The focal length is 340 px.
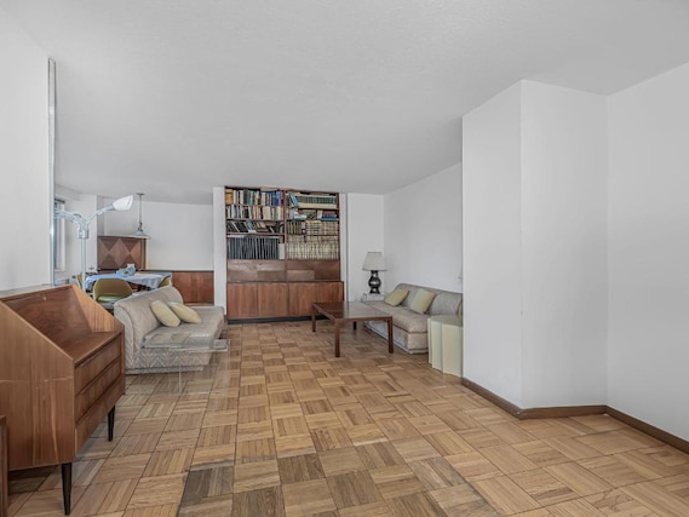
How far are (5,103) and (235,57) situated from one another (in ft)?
3.99

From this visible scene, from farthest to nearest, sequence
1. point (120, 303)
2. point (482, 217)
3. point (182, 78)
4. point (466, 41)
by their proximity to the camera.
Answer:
1. point (120, 303)
2. point (482, 217)
3. point (182, 78)
4. point (466, 41)

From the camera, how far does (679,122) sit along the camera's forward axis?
2108mm

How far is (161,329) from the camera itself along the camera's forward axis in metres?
3.72

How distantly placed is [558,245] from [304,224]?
471 centimetres

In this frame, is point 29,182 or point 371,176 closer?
point 29,182

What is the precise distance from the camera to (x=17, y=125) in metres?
1.95

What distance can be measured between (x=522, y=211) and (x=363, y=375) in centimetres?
205

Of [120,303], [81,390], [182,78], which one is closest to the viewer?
[81,390]

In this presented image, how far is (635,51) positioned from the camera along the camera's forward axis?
200cm

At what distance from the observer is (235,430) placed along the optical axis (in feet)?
7.59

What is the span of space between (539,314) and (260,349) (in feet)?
10.5

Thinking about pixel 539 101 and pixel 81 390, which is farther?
pixel 539 101

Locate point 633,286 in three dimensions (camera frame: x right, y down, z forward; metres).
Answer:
(2.05, 0.20, 2.37)

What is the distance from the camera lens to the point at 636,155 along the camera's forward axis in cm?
236

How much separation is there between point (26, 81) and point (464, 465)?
3.30m

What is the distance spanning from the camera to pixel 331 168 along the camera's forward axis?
4.86 meters

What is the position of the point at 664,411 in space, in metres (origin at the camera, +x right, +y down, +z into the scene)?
(2.06, 0.98, 2.15)

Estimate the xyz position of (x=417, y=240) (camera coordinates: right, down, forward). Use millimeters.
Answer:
(1210, -299, 5648)

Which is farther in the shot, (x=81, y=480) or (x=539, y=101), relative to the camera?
(x=539, y=101)

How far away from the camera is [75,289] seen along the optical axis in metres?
2.08

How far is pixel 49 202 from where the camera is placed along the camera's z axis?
7.35 feet

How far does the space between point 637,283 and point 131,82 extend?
12.6 ft
